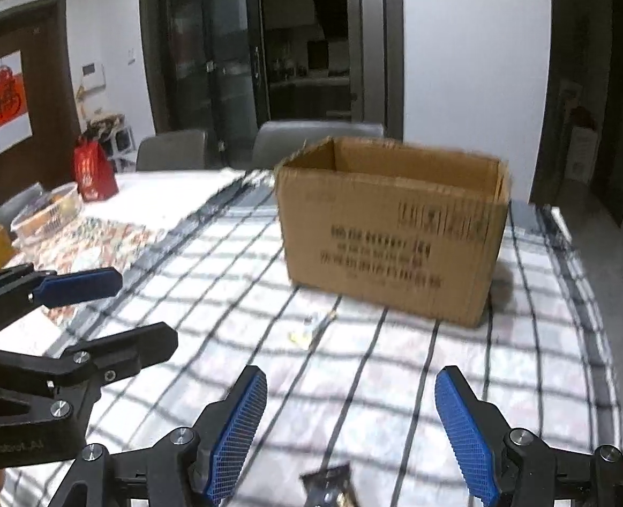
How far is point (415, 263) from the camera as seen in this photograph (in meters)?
0.31

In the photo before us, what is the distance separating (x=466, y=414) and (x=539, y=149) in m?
1.44

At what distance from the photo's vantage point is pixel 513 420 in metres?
0.22

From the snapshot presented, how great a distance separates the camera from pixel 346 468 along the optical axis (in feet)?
0.69

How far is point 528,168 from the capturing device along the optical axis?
45.45 inches

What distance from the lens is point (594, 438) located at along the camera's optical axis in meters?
0.18

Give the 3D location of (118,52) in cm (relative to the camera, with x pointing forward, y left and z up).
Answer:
(168.8, 137.8, 140.1)

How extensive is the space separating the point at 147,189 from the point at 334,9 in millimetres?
3318

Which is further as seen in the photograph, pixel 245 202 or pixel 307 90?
pixel 307 90

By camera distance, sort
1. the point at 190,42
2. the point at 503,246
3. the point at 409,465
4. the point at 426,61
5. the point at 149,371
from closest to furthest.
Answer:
the point at 409,465, the point at 149,371, the point at 503,246, the point at 426,61, the point at 190,42

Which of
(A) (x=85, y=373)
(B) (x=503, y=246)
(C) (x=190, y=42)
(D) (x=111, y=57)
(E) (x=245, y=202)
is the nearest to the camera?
(A) (x=85, y=373)

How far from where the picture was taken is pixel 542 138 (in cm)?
107.2

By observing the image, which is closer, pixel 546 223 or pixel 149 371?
pixel 149 371

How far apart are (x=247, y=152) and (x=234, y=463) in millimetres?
1944

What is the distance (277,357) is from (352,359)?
76 mm

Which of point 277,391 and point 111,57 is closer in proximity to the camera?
point 277,391

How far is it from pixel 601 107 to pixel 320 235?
356.5 centimetres

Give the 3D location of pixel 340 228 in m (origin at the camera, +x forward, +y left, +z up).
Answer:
(0.334, -0.029, 0.025)

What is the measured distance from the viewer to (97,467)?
5.9 cm

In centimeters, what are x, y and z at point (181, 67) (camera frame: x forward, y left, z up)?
(172.1, 83.6, 116.2)

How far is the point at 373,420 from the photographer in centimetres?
25.3

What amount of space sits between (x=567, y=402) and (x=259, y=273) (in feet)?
1.32

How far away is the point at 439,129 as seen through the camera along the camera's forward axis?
4.135ft
